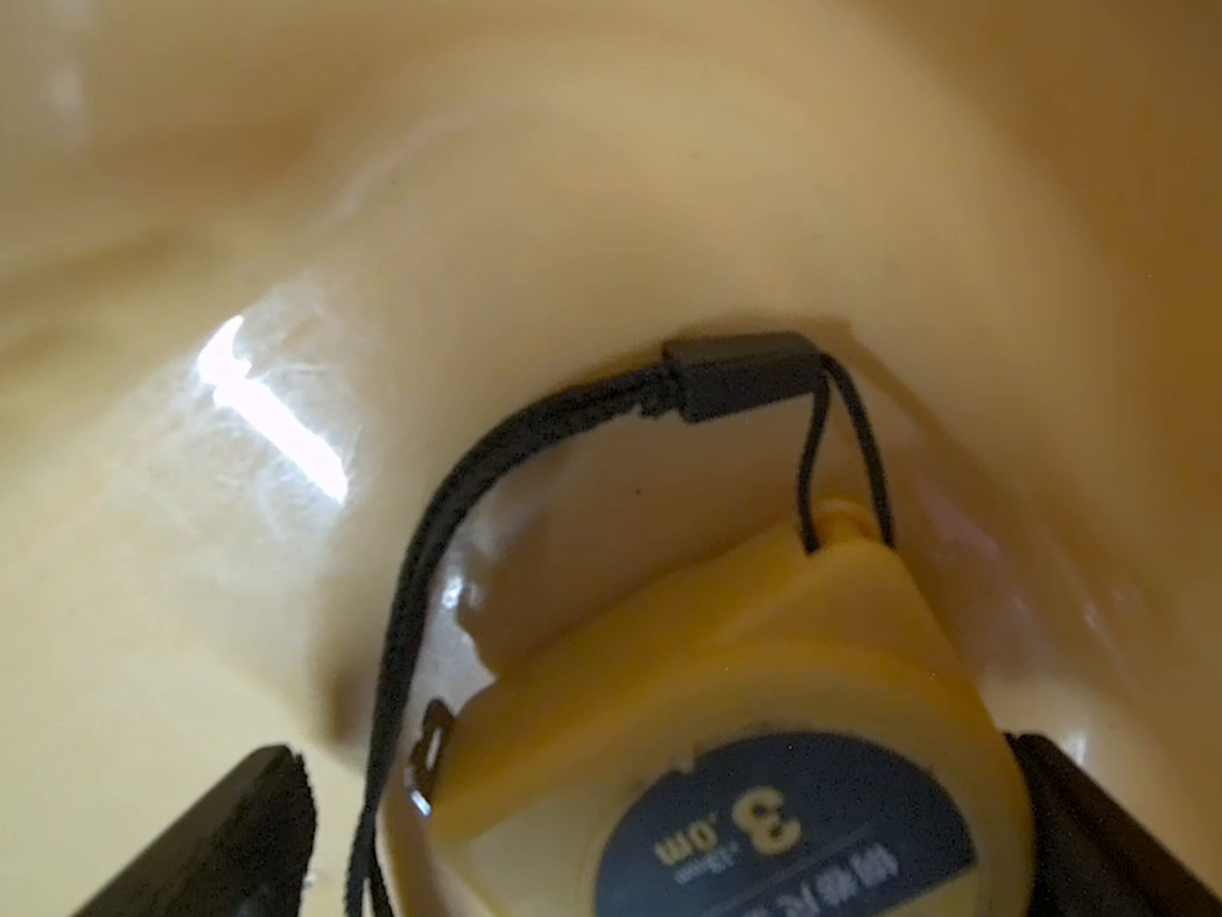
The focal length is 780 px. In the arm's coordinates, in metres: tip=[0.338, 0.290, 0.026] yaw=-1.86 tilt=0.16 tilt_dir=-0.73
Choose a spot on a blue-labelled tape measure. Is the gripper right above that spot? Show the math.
Blue-labelled tape measure: pixel (750, 833)
Spot straight below the gripper: (649, 812)
Gap right in the picture ≈ 0.010 m
Gap up in the picture ≈ 0.010 m, ignoring height (the point only appears below the landing spot because of the viewpoint)
Picture right, in the arm's axes = (cos(yaw), sin(yaw)) = (cos(-1.86), sin(-1.86)) = (-0.285, -0.958)
Picture up, in the arm's axes = (-sin(yaw), cos(yaw)) = (0.958, -0.285)
Move = gap right × picture right + gap up × picture up = 0.010 × (-0.285, -0.958) + 0.010 × (0.958, -0.285) = (0.007, -0.012) m
Target = tip + move = (0.338, 0.290) + (0.007, -0.012) = (0.345, 0.278) m
Distance to move = √(0.007² + (-0.012)²) = 0.014 m
Lined up (within 0.02 m)? 0.014 < 0.02, so yes
